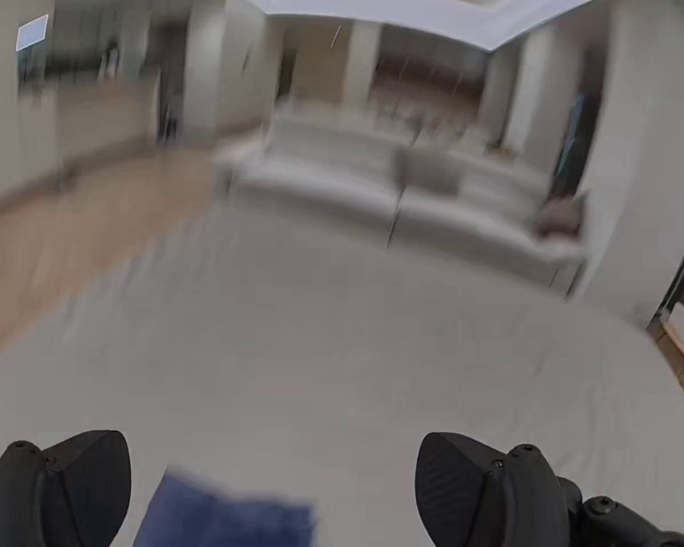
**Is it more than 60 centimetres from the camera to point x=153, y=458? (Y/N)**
N

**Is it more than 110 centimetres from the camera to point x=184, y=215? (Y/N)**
Y

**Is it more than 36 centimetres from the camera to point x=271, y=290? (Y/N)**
Y

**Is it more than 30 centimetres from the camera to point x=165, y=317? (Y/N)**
Y

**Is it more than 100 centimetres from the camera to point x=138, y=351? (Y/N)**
N

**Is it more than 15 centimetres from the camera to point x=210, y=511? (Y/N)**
Y

